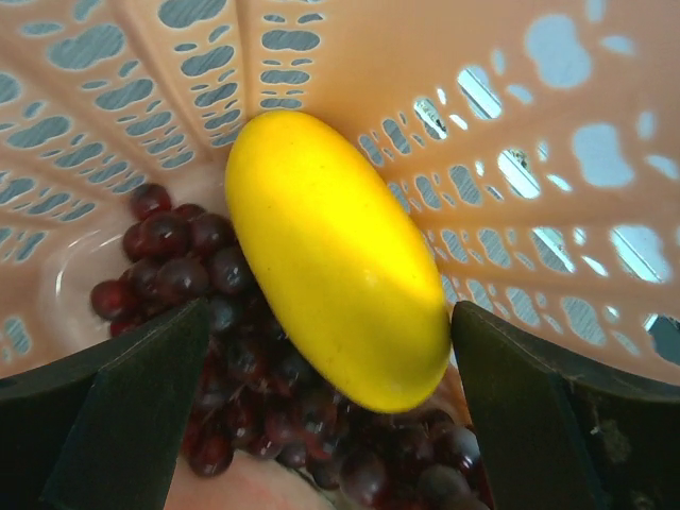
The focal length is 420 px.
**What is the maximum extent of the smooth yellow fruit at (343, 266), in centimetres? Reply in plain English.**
Lengthwise, the smooth yellow fruit at (343, 266) comes in at around 11.3 cm.

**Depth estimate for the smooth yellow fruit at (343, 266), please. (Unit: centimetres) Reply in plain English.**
From where the picture was taken, the smooth yellow fruit at (343, 266) is about 12.7 cm away.

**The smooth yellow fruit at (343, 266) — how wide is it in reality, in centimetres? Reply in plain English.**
The smooth yellow fruit at (343, 266) is roughly 5.5 cm across.

